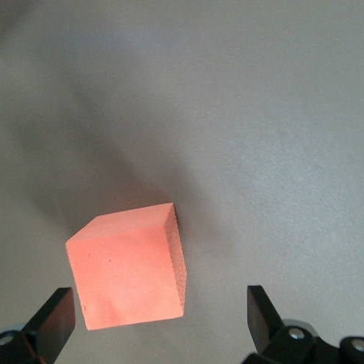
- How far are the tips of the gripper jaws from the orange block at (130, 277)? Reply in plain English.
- Distance from the fingertips to the orange block at (130, 277): 0.9 inches.
